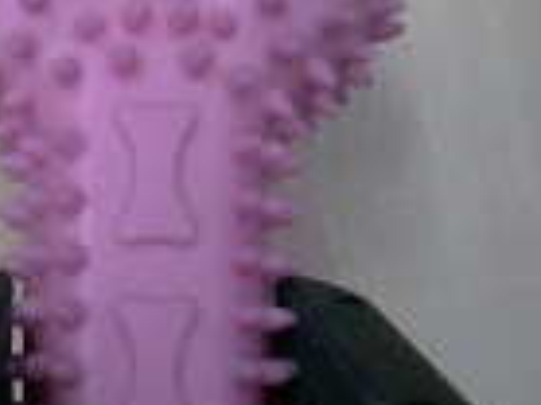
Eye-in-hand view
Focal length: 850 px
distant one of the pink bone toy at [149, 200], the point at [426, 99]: The point at [426, 99].
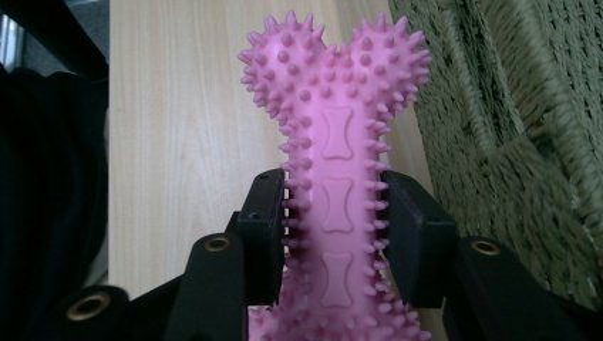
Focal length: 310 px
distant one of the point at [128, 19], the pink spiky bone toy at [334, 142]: The point at [128, 19].
